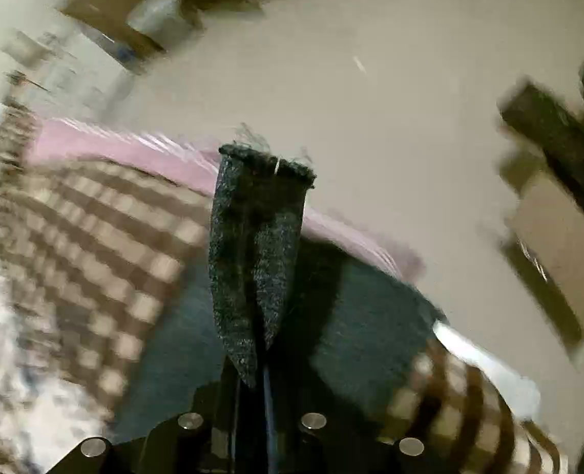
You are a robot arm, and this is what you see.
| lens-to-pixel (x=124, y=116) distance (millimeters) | 1081 |
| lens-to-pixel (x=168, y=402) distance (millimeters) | 100 |
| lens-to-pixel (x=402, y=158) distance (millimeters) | 642 |
